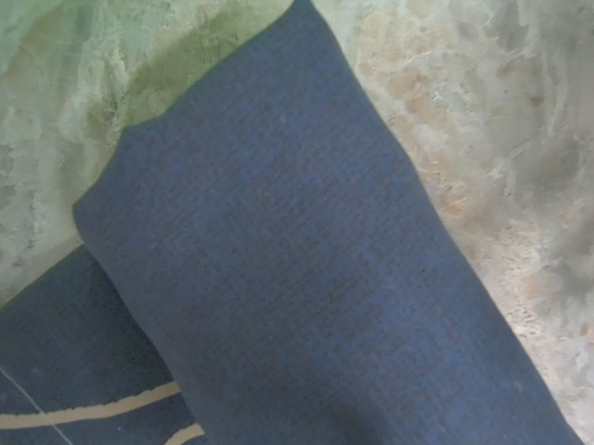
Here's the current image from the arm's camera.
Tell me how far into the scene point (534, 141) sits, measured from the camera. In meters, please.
roughly 0.15 m
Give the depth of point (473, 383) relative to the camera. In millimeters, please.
roughly 105 mm
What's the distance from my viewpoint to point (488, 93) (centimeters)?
roughly 15 cm
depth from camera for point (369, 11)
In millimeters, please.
roughly 146 mm
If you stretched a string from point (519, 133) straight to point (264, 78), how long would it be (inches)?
roughly 4 in
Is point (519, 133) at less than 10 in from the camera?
yes
